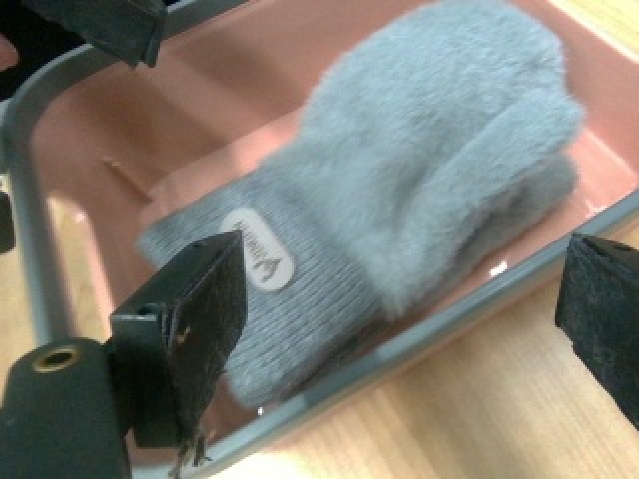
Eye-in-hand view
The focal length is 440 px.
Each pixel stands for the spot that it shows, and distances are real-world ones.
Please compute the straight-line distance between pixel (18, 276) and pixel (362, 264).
~21.8 centimeters
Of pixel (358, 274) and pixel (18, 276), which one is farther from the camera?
Pixel (18, 276)
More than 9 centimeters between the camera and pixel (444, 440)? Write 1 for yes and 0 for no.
1
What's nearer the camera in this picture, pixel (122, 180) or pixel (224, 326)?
Pixel (224, 326)
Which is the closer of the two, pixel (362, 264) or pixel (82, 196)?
Pixel (362, 264)
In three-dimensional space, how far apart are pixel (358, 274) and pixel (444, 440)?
~8.9 centimeters
